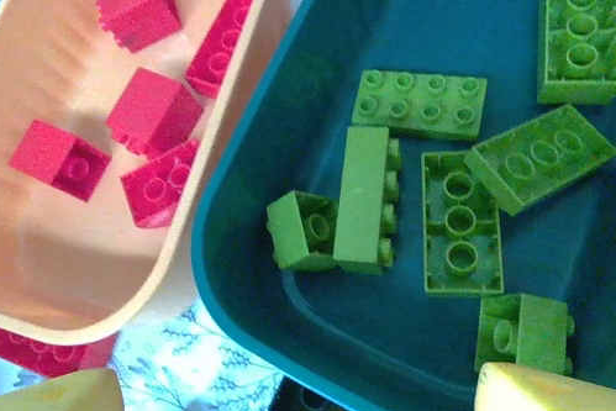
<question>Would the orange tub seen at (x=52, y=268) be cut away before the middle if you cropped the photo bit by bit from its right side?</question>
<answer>no</answer>
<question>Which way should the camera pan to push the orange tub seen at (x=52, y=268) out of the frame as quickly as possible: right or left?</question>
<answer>right</answer>
